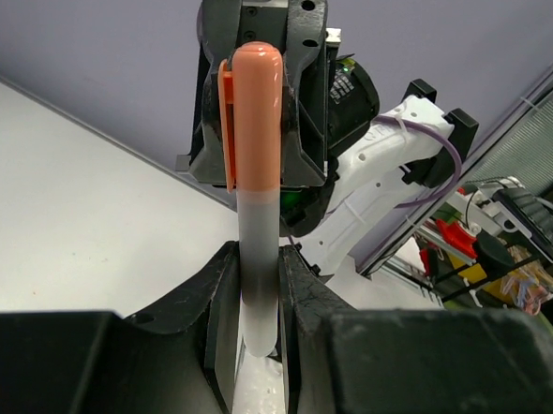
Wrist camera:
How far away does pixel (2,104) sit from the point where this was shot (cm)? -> It's 66.6 cm away.
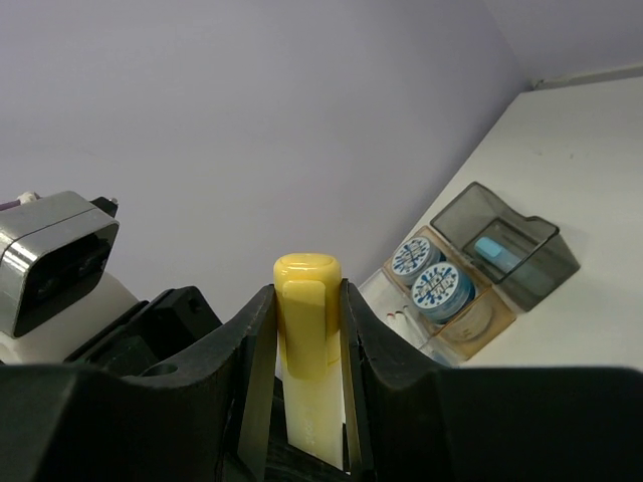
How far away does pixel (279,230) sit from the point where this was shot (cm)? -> It's 60.0 cm away.
